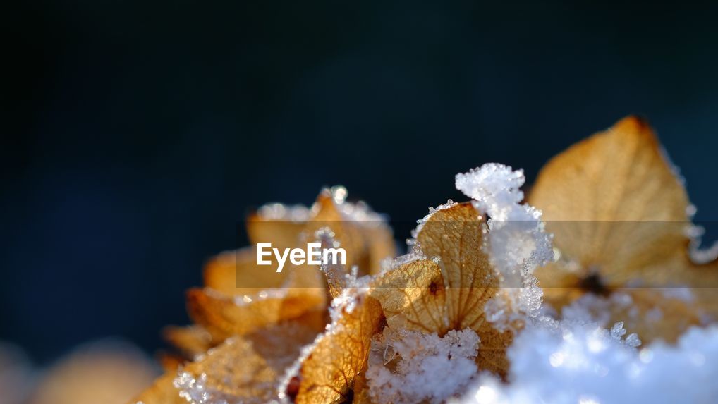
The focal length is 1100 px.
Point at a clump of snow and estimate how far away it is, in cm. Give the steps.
Location: (510, 240)
Edges: (494, 163), (526, 316)
Span in pixels = √((526 − 494)² + (316 − 163)²) = 156 px
Actual span ≈ 1.4 cm
Depth = focal length × actual span ÷ span in pixels = 1100 × 1.4 ÷ 156 = 9.9 cm
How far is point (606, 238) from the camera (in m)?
0.12
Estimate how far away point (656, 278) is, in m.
0.12
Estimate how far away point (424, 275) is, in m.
0.10
